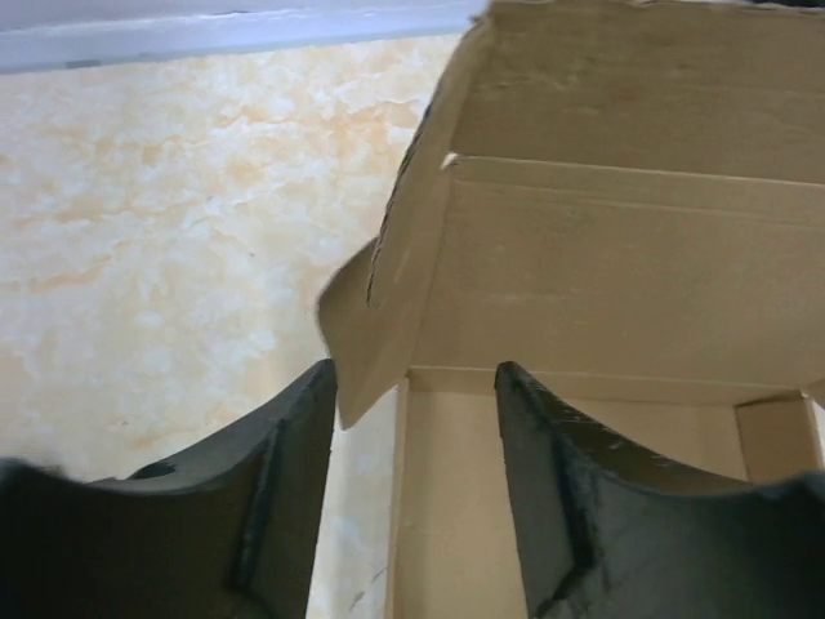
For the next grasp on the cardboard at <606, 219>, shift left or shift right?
right
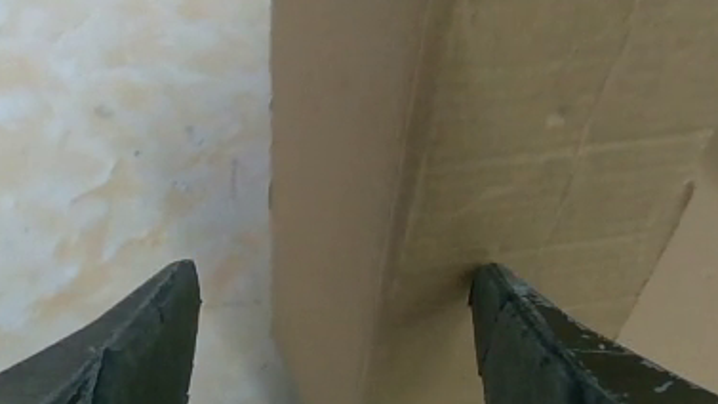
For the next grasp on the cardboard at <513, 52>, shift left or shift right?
right
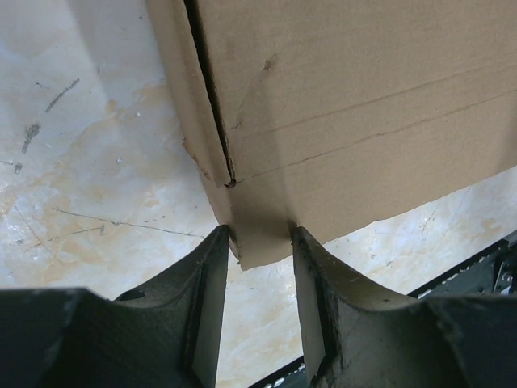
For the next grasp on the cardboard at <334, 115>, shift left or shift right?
right
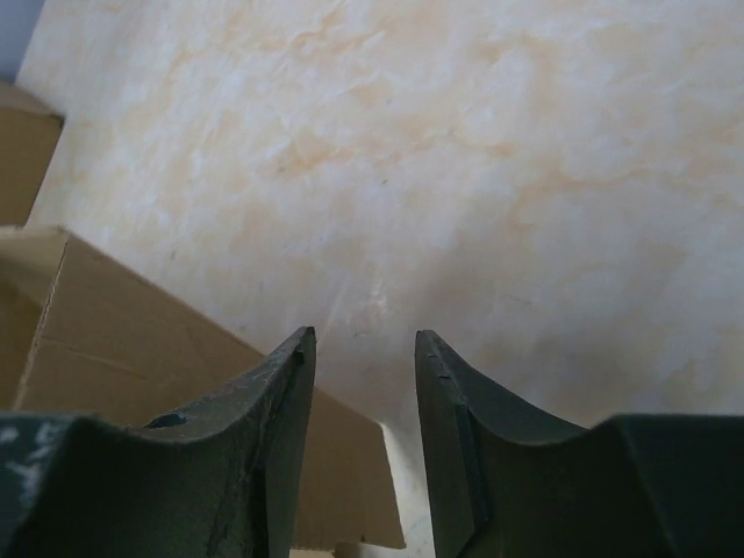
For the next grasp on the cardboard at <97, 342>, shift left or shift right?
left
